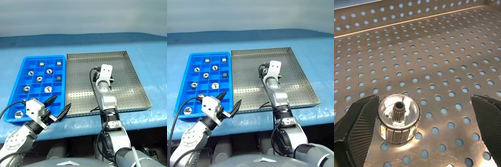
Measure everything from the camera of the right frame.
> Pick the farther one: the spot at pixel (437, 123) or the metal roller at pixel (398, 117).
The spot at pixel (437, 123).
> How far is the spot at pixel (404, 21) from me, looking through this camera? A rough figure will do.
Approximately 25 centimeters.
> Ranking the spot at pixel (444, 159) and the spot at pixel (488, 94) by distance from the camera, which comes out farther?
The spot at pixel (488, 94).
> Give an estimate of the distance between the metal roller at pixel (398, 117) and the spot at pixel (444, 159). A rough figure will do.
Approximately 5 centimeters.
